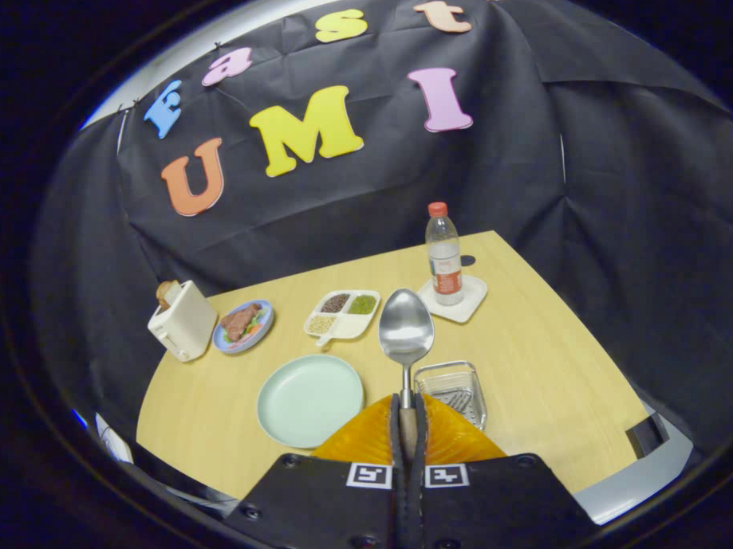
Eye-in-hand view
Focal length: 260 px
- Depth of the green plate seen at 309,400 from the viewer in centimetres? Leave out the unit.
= 37.1
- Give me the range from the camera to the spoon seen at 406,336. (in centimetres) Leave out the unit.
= 16.1
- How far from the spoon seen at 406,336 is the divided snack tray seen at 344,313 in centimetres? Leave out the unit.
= 40.9
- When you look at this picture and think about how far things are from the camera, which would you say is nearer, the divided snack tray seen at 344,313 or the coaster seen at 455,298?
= coaster
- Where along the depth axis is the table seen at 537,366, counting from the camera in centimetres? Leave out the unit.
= 29.9
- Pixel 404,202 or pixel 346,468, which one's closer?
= pixel 346,468
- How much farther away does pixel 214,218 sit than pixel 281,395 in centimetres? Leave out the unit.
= 45.9
